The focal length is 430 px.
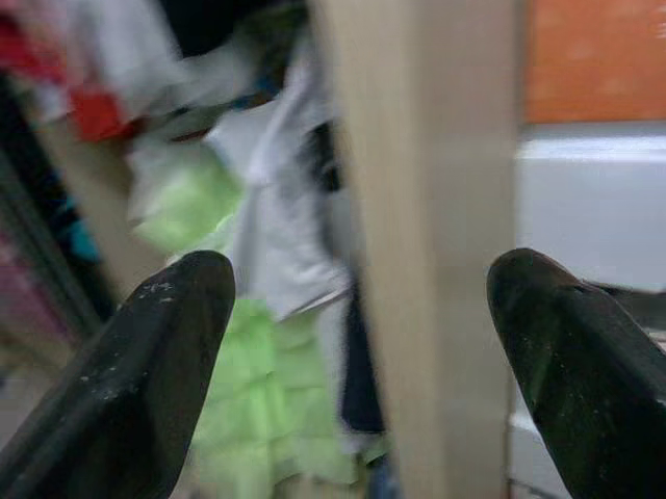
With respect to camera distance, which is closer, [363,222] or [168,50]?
[363,222]

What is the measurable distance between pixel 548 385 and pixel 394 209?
14.8 centimetres

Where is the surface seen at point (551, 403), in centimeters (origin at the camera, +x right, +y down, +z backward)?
(3.9, 2.7, -7.5)

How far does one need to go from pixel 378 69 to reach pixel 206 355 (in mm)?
144

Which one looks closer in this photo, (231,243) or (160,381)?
(160,381)

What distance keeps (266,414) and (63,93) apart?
1.759ft

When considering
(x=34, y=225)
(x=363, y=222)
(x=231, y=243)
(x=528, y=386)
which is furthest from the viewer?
(x=34, y=225)

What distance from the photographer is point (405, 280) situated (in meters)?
0.24

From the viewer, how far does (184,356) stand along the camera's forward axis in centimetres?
7.1

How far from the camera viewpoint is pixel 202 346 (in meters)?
0.08

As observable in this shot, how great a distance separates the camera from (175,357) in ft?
0.22

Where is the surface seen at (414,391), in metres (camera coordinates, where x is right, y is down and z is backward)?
(0.054, 0.096, -0.287)

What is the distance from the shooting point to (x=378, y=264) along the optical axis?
0.24 meters

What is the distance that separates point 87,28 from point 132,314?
1.547ft

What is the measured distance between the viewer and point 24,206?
82.2cm

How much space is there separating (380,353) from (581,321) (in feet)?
0.74

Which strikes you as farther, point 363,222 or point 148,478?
point 363,222

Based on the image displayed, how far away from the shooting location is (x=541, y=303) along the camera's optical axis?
0.08 m

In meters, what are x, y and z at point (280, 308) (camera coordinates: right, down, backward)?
(-0.067, 0.072, -0.526)

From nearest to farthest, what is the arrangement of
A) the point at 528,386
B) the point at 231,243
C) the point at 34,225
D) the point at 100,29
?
1. the point at 528,386
2. the point at 100,29
3. the point at 231,243
4. the point at 34,225

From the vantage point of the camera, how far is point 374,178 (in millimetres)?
211

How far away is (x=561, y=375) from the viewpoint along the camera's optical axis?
7.2cm

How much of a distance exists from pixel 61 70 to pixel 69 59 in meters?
0.02
